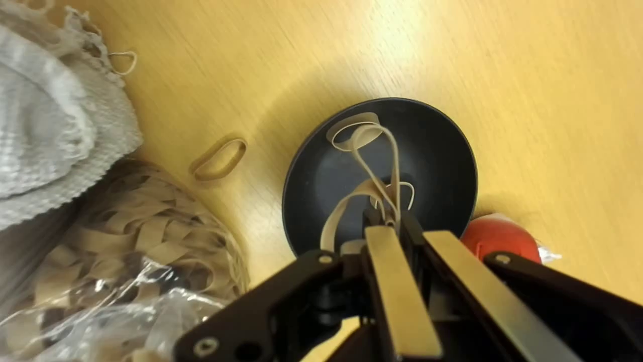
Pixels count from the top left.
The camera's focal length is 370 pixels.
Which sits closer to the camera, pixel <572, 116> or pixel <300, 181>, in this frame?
pixel <300, 181>
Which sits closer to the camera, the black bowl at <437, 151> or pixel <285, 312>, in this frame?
pixel <285, 312>
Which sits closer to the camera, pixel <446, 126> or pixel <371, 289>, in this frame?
pixel <371, 289>
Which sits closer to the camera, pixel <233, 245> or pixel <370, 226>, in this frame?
pixel <370, 226>
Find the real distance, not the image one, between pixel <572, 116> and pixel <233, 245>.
approximately 0.372 m
